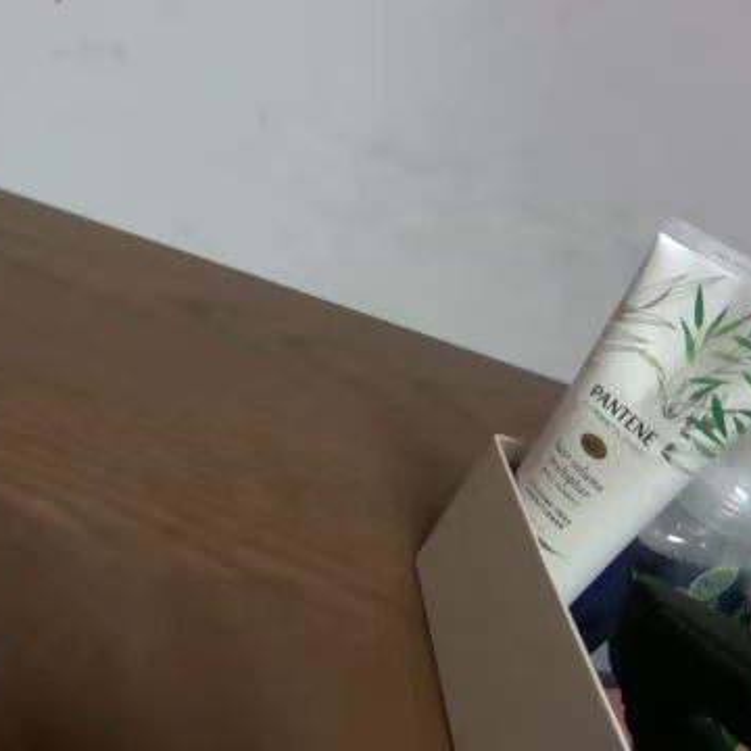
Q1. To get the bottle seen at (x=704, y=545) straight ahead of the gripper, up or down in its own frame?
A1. down

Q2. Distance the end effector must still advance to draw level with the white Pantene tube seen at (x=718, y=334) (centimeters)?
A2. 15.2

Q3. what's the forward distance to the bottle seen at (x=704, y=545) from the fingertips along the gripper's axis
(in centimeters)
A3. 15.6

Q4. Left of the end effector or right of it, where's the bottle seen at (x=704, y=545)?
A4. right

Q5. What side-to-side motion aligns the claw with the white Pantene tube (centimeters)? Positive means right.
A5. 15.8

